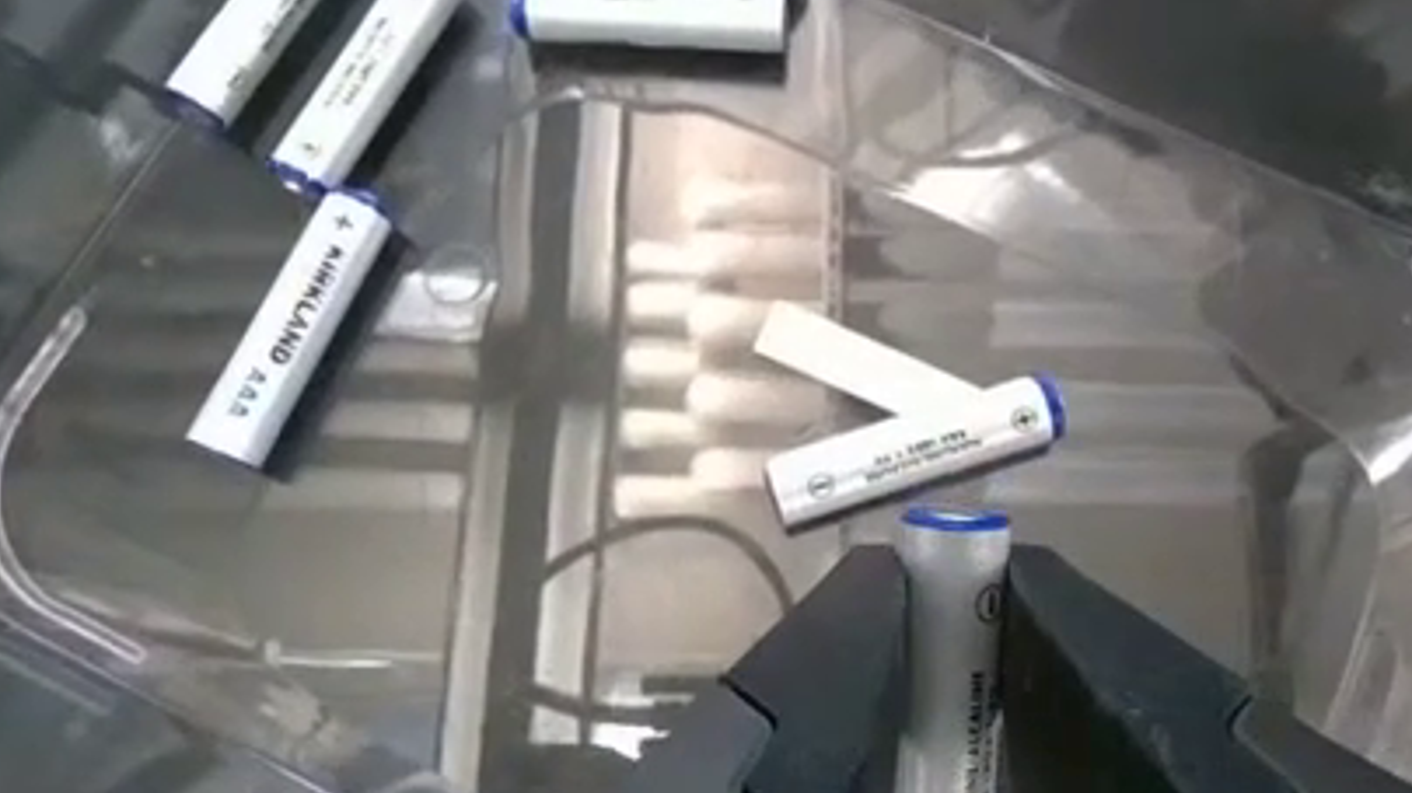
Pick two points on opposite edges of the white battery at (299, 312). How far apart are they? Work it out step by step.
Actual size ≈ 4.3 cm
Opposite edges: (222, 453), (364, 196)
Apparent size = √((364 − 222)² + (453 − 196)²) = 294 px
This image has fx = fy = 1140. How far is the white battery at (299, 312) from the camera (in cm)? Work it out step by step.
Distance from the camera = focal length × actual size ÷ apparent size = 1140 × 4.3 ÷ 294 = 16.7 cm
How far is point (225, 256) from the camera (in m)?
0.175
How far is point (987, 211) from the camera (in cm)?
18.2
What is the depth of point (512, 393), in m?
0.171
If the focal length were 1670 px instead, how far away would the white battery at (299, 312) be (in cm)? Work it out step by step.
Distance from the camera = focal length × actual size ÷ apparent size = 1670 × 4.3 ÷ 294 = 24.4 cm
